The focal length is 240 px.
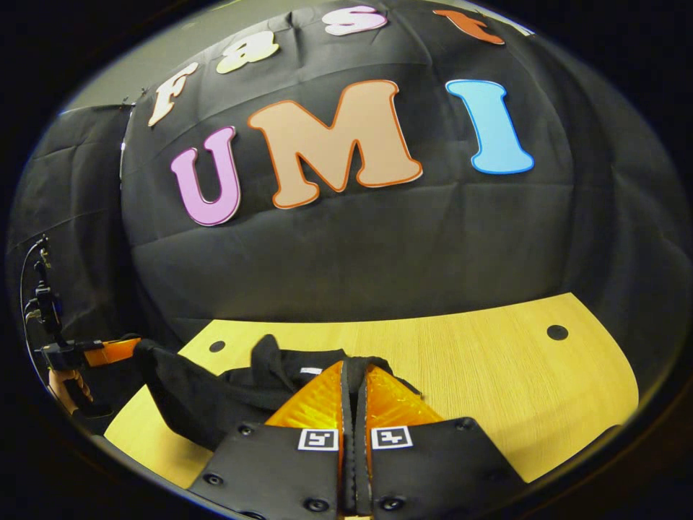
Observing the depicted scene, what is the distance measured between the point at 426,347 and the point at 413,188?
0.381m

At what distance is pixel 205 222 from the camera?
623 millimetres

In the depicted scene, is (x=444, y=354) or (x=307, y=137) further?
(x=307, y=137)

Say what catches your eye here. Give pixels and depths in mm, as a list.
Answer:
- wooden worktop [502, 375]: 294 mm

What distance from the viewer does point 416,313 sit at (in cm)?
58.0

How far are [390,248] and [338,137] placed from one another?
1.019ft

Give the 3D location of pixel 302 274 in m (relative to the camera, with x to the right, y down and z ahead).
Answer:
(-0.115, 0.042, 0.614)

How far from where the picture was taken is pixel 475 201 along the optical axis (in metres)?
0.460

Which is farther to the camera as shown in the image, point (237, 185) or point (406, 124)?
point (237, 185)

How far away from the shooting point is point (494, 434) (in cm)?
18.4

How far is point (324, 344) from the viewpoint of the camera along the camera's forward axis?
0.523 m

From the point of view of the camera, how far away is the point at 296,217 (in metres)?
0.560

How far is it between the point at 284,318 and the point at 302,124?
23.68 inches

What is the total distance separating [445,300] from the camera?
0.552 metres

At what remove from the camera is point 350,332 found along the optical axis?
1.820 ft

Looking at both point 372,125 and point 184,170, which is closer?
point 372,125

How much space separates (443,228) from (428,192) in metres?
0.097

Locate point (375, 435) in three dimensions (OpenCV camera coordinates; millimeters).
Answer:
(10, 66, 59)
